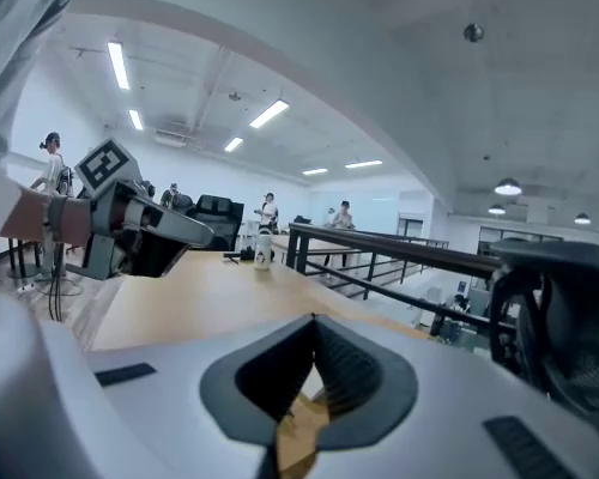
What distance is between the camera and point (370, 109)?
1.465 metres

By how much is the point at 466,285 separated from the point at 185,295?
8.147m

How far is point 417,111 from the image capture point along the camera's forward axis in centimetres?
207.0

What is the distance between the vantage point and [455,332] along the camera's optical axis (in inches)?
189.96

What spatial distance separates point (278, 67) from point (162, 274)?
1545 mm

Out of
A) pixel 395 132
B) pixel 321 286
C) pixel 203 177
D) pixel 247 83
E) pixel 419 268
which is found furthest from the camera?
pixel 203 177

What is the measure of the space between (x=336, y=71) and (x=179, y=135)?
5282 mm

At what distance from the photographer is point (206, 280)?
71.1cm

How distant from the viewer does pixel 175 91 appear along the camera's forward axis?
2.750 metres

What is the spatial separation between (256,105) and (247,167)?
2.641 m

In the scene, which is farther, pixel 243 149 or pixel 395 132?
pixel 243 149

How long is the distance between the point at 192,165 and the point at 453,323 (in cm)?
1051.1

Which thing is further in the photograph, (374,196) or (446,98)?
(374,196)

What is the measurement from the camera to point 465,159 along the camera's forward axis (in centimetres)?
347.2

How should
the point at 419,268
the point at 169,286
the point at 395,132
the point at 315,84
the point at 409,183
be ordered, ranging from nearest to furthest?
the point at 169,286 < the point at 315,84 < the point at 395,132 < the point at 419,268 < the point at 409,183

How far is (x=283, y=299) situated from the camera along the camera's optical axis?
2.175 feet

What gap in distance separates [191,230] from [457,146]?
5.441m

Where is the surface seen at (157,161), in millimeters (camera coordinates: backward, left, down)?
(-4462, 4351, -2256)

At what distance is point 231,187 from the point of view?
5.904 meters

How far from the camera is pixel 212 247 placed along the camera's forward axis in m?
1.594

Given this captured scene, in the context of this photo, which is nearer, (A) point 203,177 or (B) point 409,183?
(B) point 409,183

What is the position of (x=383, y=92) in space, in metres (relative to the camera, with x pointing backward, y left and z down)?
(-1.524, -0.931, -1.661)

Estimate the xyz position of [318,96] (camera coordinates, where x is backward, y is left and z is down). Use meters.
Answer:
(-1.306, -0.141, -1.261)
